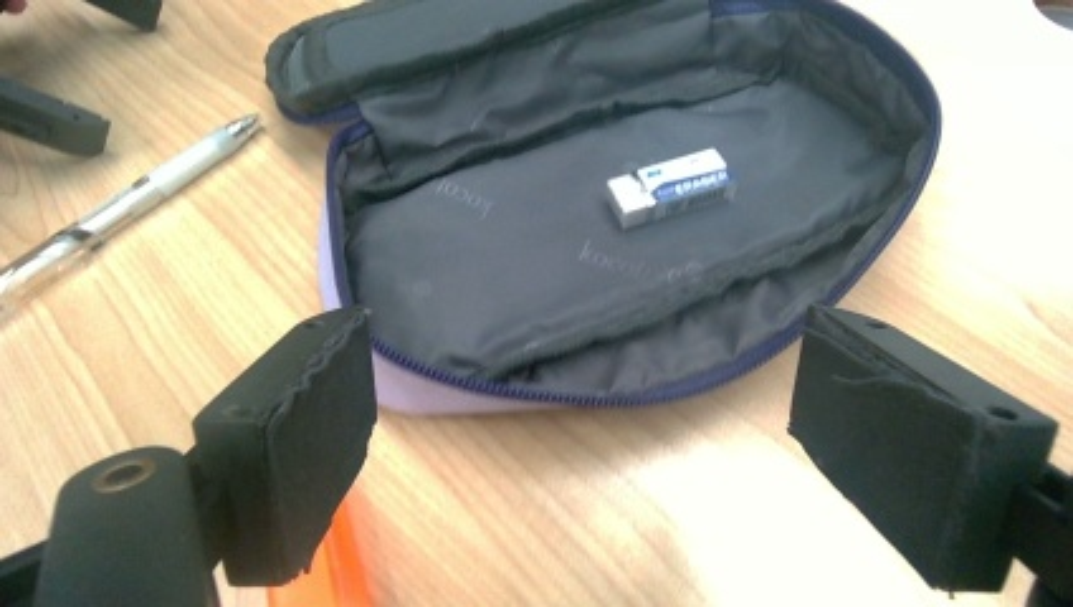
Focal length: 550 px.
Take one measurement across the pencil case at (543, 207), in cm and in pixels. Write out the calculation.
Physical size ≈ 17.8 cm
Edge pixels: (325, 207), (909, 207)
Apparent size = 909 - 325 = 584 px
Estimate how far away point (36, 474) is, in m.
0.177
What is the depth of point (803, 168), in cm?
20.5
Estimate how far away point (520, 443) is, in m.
0.171
